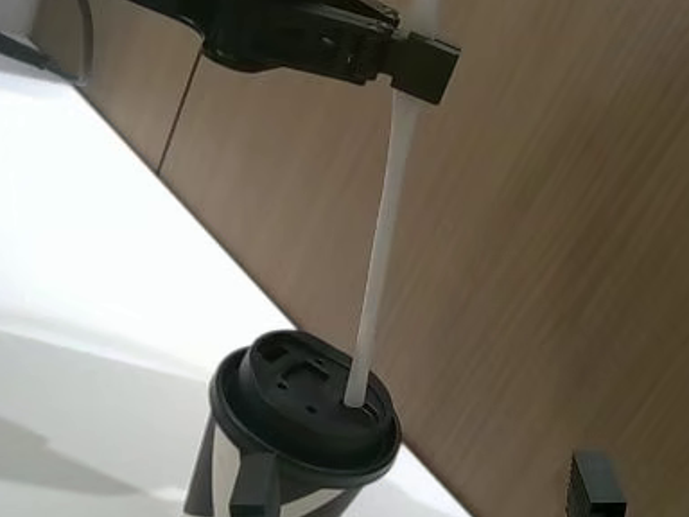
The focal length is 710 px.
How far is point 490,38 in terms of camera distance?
1.515 ft

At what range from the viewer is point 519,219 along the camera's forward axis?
44.3 centimetres

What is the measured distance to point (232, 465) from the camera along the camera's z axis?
292mm

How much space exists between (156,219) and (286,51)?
0.456 metres

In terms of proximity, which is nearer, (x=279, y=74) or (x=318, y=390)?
(x=318, y=390)

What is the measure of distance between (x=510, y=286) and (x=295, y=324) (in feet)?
0.676

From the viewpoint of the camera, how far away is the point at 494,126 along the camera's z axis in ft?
1.503

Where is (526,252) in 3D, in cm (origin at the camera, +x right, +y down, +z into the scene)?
(11.4, -0.4, 43.8)

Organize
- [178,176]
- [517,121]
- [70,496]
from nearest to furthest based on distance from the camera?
1. [70,496]
2. [517,121]
3. [178,176]

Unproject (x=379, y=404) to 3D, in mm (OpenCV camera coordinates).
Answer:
(16, 67, 319)

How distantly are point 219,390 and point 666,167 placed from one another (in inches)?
10.37

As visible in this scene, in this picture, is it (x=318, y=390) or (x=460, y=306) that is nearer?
(x=318, y=390)

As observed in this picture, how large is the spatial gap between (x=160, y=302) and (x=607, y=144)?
0.327 metres

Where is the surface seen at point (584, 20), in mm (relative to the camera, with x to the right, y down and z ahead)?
(140, -139, 417)

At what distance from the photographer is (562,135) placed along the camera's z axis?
42.4 centimetres

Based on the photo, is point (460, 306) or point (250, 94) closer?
point (460, 306)

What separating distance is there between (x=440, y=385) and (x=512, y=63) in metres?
0.216

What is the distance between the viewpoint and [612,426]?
15.52 inches

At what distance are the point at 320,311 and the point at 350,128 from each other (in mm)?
145

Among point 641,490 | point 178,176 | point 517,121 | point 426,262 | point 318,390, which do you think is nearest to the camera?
point 318,390

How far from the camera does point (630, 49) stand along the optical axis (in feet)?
1.301

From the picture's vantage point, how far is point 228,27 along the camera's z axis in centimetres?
20.9

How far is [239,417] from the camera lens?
29.1 centimetres
